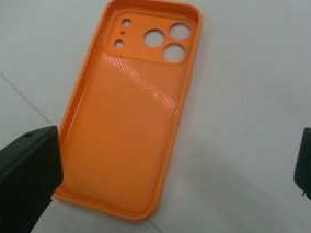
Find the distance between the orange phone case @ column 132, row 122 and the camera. 163 millimetres
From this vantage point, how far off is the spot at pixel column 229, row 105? 161 millimetres
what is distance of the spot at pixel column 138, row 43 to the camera 184 millimetres
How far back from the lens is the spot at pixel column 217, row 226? 137 millimetres
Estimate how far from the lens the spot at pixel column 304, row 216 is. 134 millimetres
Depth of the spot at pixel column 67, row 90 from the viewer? 179 millimetres
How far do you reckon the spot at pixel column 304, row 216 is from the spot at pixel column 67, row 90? 176 millimetres
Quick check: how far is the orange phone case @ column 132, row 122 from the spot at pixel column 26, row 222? 100 millimetres
